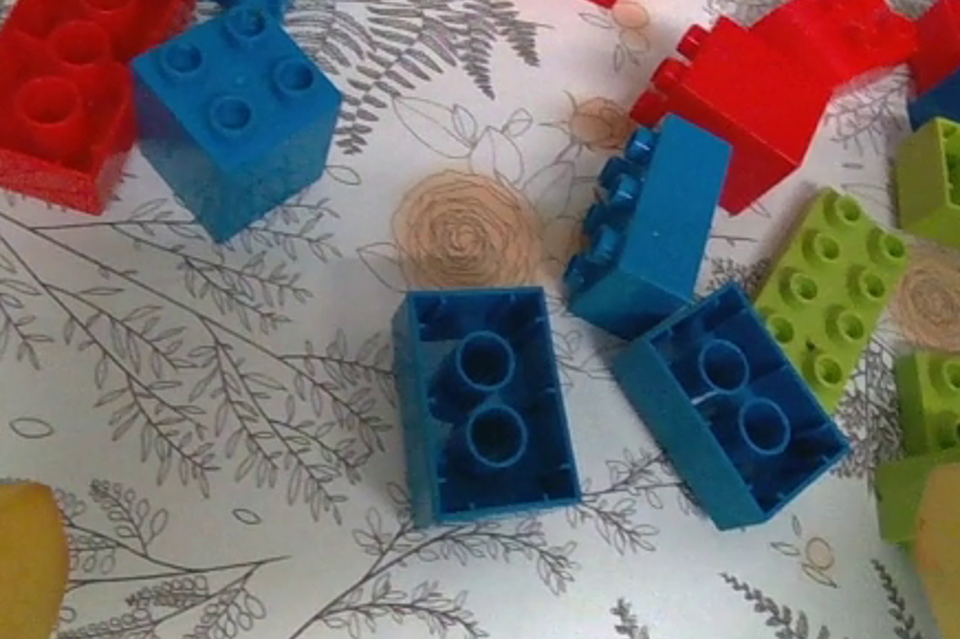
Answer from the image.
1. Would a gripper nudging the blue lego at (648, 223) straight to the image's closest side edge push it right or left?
right
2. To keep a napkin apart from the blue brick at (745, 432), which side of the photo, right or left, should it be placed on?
left
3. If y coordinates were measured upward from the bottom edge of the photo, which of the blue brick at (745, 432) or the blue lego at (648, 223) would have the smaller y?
the blue brick
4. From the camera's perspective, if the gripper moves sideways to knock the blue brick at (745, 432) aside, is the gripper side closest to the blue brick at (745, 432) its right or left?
right
